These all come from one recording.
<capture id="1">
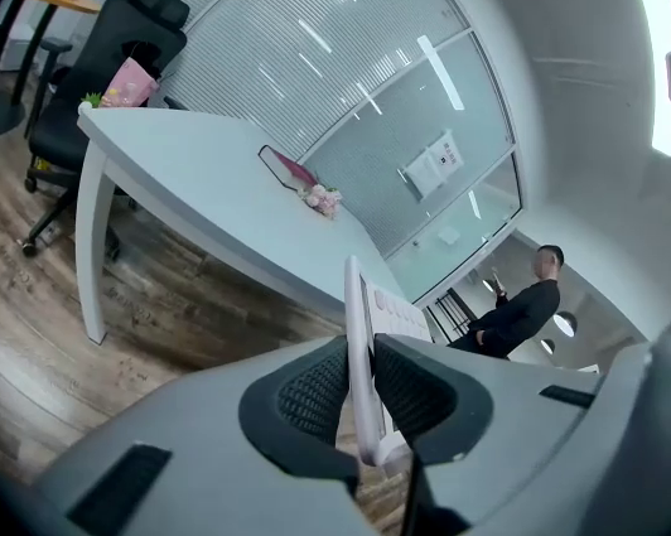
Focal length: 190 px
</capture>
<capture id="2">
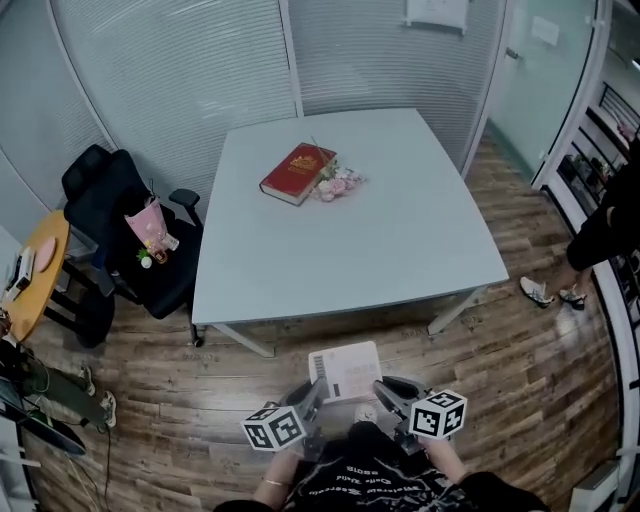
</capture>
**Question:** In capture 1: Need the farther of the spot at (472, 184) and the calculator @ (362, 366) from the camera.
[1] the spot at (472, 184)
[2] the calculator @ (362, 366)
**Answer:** 1

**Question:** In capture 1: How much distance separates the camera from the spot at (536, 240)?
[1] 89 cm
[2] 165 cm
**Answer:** 2

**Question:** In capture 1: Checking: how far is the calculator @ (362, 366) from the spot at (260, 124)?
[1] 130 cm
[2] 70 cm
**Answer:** 1

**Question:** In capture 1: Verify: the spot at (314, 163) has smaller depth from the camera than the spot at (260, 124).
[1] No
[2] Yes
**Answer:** 1

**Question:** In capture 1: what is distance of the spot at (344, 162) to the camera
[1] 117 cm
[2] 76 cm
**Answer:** 1

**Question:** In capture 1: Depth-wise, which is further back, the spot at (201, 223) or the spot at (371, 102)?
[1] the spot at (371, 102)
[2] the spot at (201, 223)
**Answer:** 1

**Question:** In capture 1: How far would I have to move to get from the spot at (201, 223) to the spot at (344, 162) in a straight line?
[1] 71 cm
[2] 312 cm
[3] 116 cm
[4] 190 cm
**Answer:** 3

